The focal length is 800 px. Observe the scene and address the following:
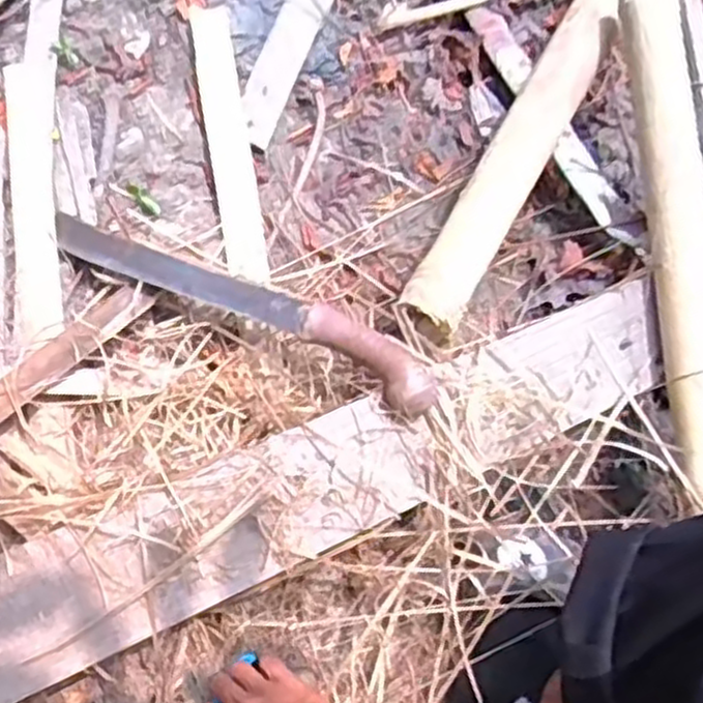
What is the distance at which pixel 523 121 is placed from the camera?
2.674ft

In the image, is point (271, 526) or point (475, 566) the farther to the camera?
point (475, 566)

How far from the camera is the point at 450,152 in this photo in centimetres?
90.4

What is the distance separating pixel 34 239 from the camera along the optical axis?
75.8 centimetres

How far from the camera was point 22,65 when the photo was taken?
2.711 feet

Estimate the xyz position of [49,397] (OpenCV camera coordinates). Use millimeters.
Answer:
(-270, 40, 685)

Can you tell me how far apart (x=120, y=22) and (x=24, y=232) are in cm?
27.3

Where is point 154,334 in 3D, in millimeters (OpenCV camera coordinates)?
(-188, -15, 750)

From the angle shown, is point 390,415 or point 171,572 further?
point 390,415

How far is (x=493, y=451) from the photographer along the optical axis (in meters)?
0.67

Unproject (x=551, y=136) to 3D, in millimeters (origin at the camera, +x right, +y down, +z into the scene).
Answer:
(185, -200, 833)

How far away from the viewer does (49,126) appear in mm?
800

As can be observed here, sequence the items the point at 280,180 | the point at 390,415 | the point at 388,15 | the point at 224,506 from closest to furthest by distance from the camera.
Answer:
the point at 224,506
the point at 390,415
the point at 280,180
the point at 388,15

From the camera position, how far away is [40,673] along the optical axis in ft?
1.74

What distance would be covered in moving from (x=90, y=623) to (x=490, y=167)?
1.749ft

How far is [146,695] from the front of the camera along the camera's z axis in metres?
0.63

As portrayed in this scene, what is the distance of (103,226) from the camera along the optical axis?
78.6 centimetres

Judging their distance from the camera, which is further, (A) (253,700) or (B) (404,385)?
(B) (404,385)

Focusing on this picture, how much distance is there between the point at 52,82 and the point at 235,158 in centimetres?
20.1

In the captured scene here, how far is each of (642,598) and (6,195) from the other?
25.61 inches

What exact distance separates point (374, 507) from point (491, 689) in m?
0.17

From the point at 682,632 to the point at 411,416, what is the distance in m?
0.25

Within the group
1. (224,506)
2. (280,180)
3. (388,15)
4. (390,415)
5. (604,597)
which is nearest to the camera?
(604,597)
